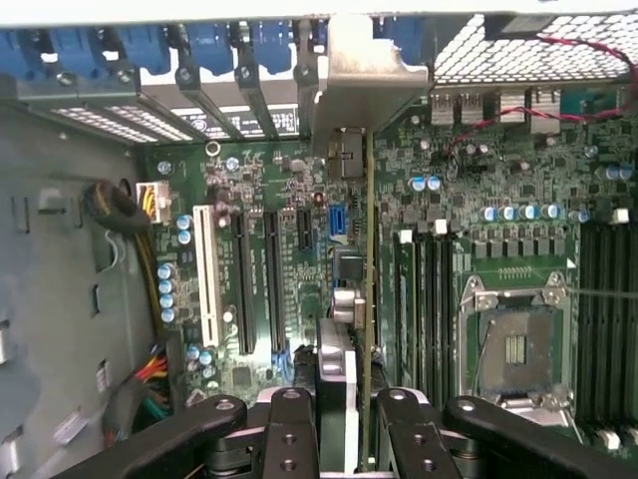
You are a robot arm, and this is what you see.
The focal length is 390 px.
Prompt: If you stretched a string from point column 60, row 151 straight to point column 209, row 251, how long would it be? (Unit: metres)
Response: 0.093 metres.

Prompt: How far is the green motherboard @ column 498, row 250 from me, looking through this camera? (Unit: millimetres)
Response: 246 millimetres.

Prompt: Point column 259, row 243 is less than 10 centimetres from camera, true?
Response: Nope.

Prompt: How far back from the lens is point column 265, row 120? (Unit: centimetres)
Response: 19.0 centimetres.

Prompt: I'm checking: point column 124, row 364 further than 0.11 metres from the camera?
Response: Yep.

